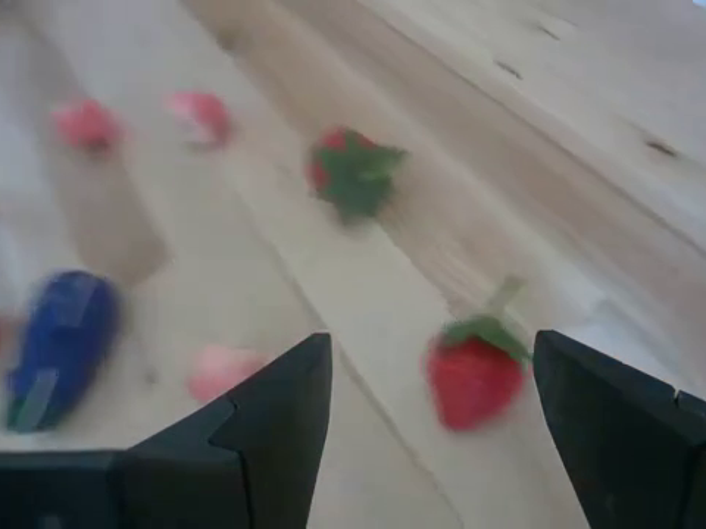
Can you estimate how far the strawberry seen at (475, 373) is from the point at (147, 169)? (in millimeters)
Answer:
225 millimeters
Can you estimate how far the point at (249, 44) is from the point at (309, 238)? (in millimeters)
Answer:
151 millimeters
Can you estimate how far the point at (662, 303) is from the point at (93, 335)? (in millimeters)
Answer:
233 millimeters
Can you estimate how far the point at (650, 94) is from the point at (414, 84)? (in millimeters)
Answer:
107 millimeters
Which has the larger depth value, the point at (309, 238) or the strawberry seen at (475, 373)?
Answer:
The point at (309, 238)
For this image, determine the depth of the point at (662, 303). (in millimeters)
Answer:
157 millimeters
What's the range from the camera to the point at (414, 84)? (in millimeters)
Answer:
238 millimeters
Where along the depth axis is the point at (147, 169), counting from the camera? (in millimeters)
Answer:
283 millimeters
